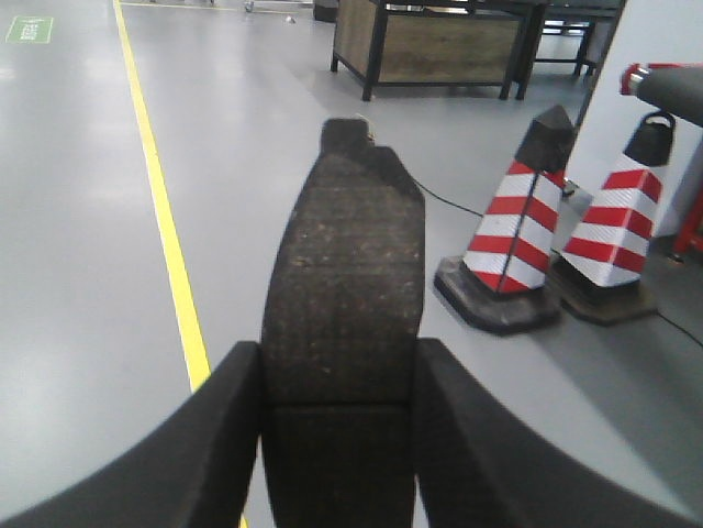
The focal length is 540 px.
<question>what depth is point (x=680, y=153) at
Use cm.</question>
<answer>204.2 cm.</answer>
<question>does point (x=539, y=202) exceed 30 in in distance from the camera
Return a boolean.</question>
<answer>True</answer>
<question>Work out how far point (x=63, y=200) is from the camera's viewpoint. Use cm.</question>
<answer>About 208.7 cm.</answer>
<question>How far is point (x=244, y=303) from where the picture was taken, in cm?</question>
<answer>Point (x=244, y=303) sits about 170.7 cm away.</answer>
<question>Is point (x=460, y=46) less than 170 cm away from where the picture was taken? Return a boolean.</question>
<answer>False</answer>
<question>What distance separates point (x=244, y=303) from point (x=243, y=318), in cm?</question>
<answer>7.3 cm or so.</answer>
